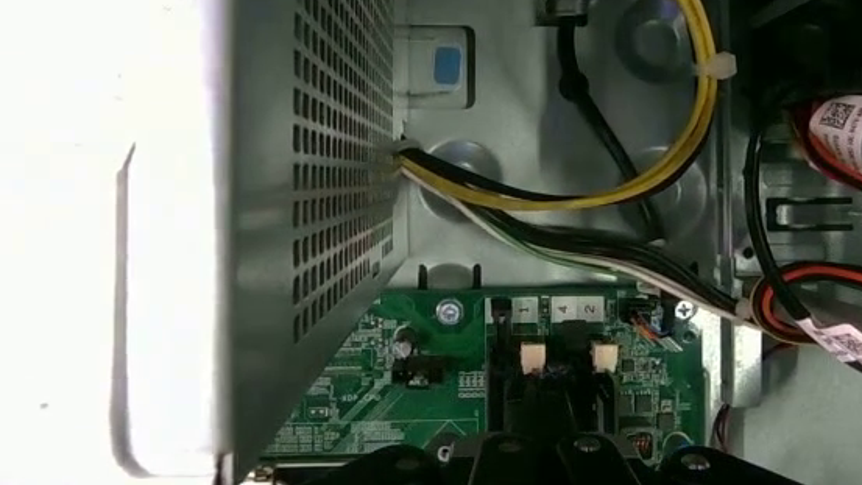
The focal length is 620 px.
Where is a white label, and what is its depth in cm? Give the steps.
Pixel: (839, 123)
Endpoints: (836, 157), (845, 95)
Size in pixels = √((845 - 836)² + (157 - 95)²) = 63 px
Physical size ≈ 1.4 cm
Distance = focal length · physical size / size in pixels = 620 · 1.4 / 63 = 13.8 cm
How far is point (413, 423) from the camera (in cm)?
18.7
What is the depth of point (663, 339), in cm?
19.0
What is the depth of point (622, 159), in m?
0.198
